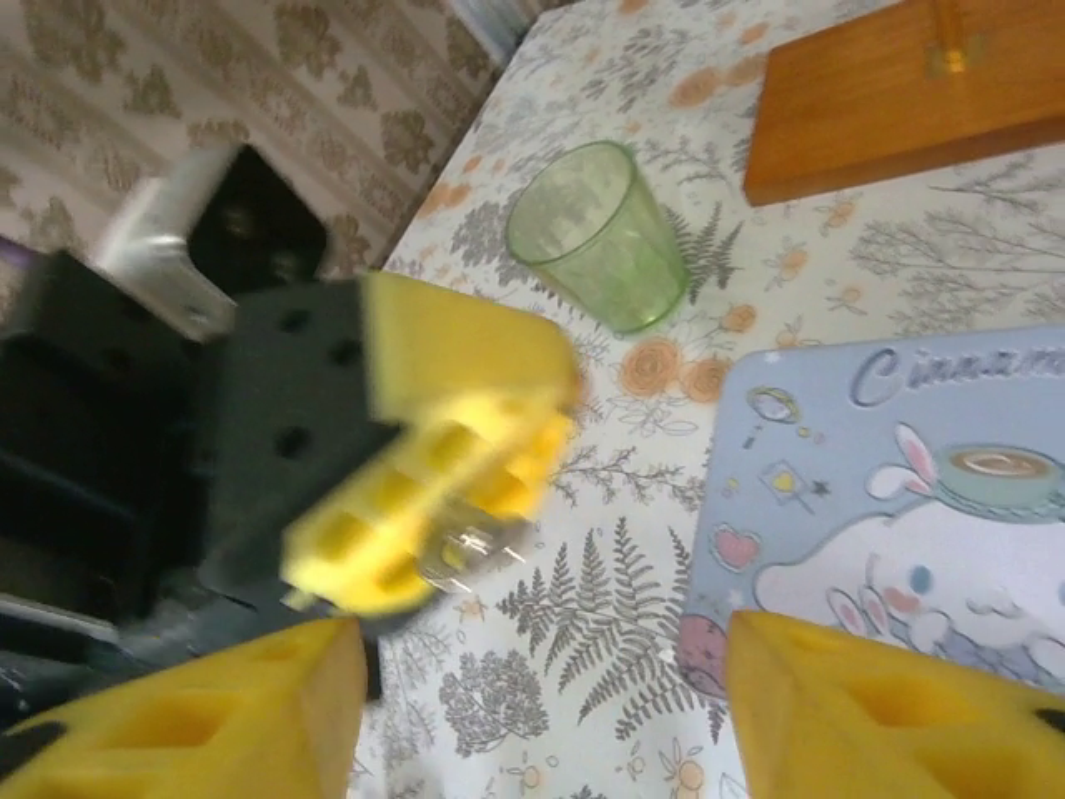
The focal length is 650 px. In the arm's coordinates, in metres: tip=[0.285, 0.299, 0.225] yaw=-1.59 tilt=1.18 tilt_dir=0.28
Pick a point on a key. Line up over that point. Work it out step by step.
Key: at (480, 550)
Spot straight below the gripper: (884, 784)
Gap right in the picture ≈ -0.021 m
Gap up in the picture ≈ 0.024 m
Picture right, in the arm's axes = (cos(yaw), sin(yaw)) = (cos(-1.59), sin(-1.59)) = (-0.019, -1.000)
Picture up, in the arm's axes = (-sin(yaw), cos(yaw)) = (1.000, -0.019)
Move = gap right × picture right + gap up × picture up = -0.021 × (-0.019, -1.000) + 0.024 × (1.000, -0.019) = (0.024, 0.021) m
New position = tip + move = (0.285, 0.299) + (0.024, 0.021) = (0.309, 0.320) m
Distance to move = √(0.024² + 0.021²) = 0.032 m
Lined up before moving (within 0.02 m)? 0.032 ≥ 0.02, so no
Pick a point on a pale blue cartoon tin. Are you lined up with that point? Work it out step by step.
Pale blue cartoon tin: at (897, 500)
Spot straight below the gripper: (884, 784)
Gap right in the picture ≈ 0.042 m
Gap up in the picture ≈ 0.067 m
Picture right, in the arm's axes = (cos(yaw), sin(yaw)) = (cos(-1.59), sin(-1.59)) = (-0.019, -1.000)
Picture up, in the arm's axes = (-sin(yaw), cos(yaw)) = (1.000, -0.019)
Move = gap right × picture right + gap up × picture up = 0.042 × (-0.019, -1.000) + 0.067 × (1.000, -0.019) = (0.066, -0.043) m
New position = tip + move = (0.285, 0.299) + (0.066, -0.043) = (0.351, 0.256) m
Distance to move = √(0.066² + (-0.043)²) = 0.079 m
Lined up (within 0.02 m)? 0.079 ≥ 0.02, so no
